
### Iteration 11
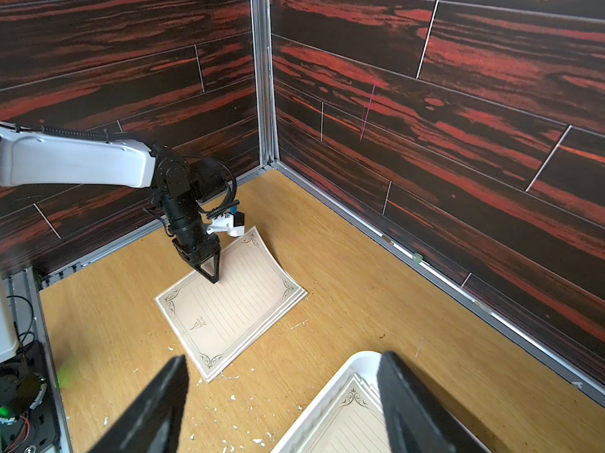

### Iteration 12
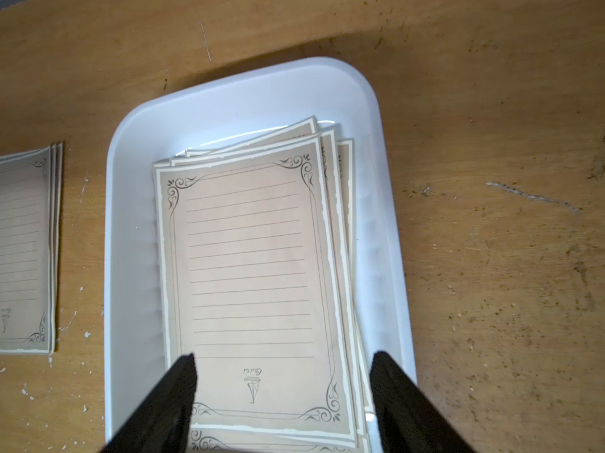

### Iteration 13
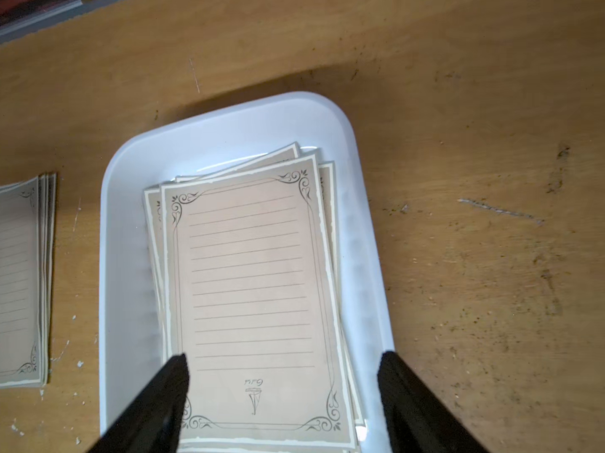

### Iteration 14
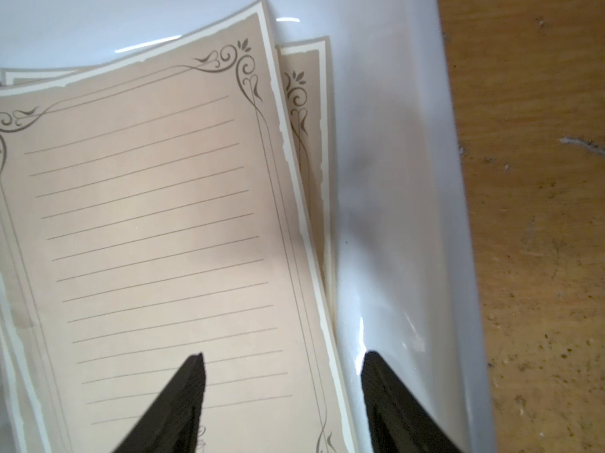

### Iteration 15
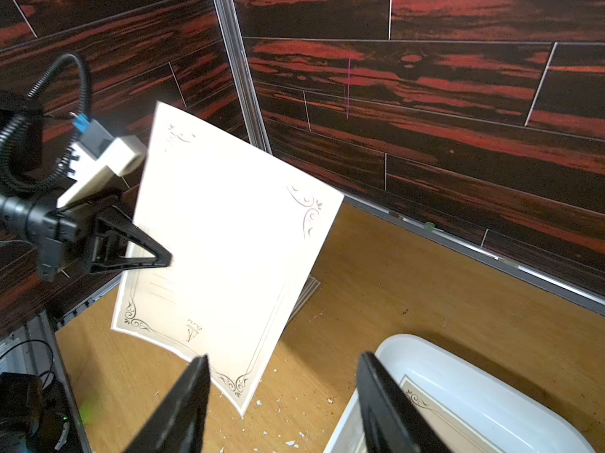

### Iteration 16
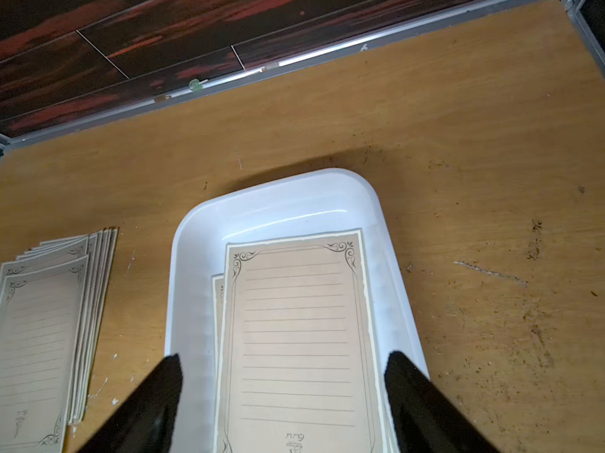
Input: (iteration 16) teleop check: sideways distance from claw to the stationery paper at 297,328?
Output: Right 0.024 m.
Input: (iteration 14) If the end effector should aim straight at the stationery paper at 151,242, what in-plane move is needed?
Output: Left 0.071 m / up 0.001 m.
